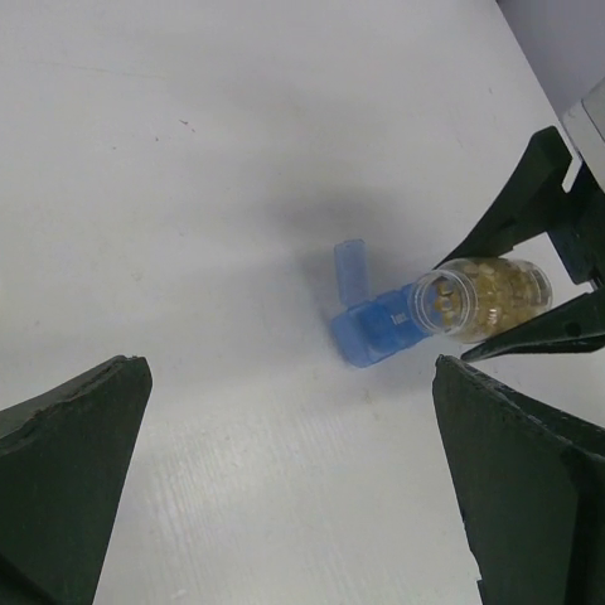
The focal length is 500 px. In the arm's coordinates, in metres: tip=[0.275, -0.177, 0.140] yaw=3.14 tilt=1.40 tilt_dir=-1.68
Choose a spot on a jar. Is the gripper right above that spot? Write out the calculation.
Jar: pixel (469, 301)
Where the gripper would land: (155, 443)
Error right in the picture ≈ 0.134 m
Error up in the picture ≈ 0.075 m
Picture right, in the arm's axes = (cos(yaw), sin(yaw)) = (cos(3.14), sin(3.14)) = (-1.000, 0.002)
Picture up, in the arm's axes = (-sin(yaw), cos(yaw)) = (-0.002, -1.000)
Move = error right × picture right + error up × picture up = 0.134 × (-1.000, 0.002) + 0.075 × (-0.002, -1.000) = (-0.134, -0.075) m
New position = tip + move = (0.275, -0.177) + (-0.134, -0.075) = (0.141, -0.252) m
Length of the move = √((-0.134)² + (-0.075)²) = 0.154 m
Lined up (within 0.02 m)? 0.154 ≥ 0.02, so no
